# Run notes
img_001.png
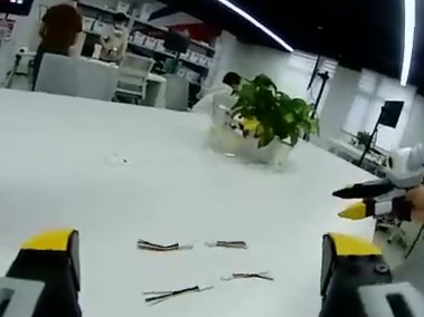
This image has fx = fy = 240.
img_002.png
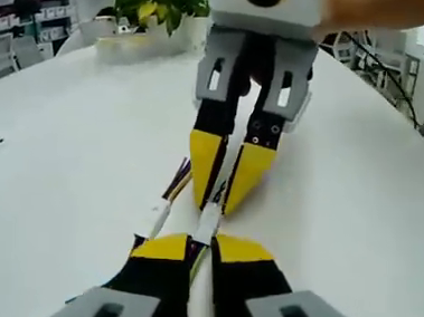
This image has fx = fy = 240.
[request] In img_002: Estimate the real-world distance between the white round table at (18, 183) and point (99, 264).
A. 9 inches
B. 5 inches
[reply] B
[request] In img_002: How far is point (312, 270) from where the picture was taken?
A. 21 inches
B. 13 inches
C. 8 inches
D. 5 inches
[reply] D
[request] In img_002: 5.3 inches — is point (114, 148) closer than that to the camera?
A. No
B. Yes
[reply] A
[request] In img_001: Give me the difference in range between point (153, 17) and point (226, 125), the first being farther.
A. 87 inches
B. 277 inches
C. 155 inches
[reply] C
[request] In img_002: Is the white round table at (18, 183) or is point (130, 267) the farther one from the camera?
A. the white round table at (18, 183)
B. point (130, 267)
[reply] A
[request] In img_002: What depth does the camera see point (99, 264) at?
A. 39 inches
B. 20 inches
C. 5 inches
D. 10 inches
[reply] C
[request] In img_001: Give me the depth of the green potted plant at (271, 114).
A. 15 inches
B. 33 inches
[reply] B
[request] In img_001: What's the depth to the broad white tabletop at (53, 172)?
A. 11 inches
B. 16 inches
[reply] B
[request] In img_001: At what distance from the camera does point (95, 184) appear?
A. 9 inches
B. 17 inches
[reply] B
